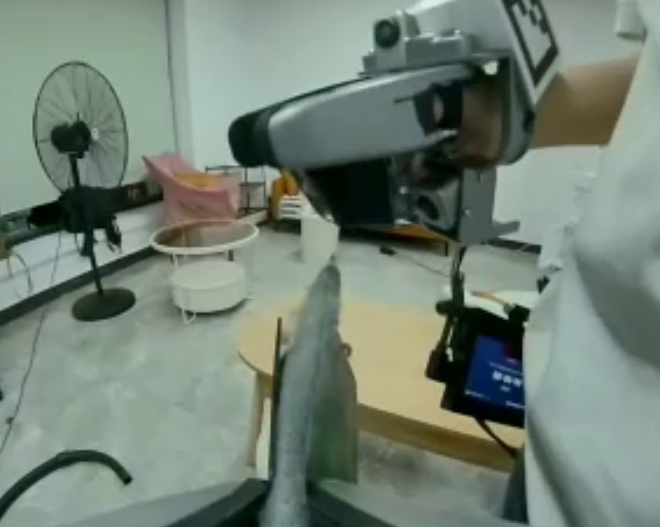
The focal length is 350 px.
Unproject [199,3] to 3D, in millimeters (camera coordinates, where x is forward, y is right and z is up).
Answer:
(2876, -1149, 2533)

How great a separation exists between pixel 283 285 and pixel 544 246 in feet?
7.648

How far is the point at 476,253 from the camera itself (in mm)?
3311

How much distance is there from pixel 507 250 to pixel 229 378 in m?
3.081

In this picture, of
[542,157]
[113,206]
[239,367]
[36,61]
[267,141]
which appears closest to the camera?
[267,141]

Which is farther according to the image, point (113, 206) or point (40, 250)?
point (113, 206)

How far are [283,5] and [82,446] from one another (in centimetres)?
426.2

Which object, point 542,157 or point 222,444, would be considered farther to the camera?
point 542,157

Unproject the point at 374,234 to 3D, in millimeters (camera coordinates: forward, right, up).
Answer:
(3588, 448, 297)

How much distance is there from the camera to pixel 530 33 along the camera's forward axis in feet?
0.567

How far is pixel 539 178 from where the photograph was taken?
10.136 ft

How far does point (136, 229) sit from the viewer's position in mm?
2664

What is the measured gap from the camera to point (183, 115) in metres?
3.129

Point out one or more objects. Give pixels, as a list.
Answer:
- grey mesh dust bag (288, 469)

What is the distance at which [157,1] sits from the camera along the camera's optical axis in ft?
8.661

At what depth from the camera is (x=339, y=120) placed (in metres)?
0.142

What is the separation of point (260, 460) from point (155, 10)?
3650 mm

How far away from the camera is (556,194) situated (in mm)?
3053
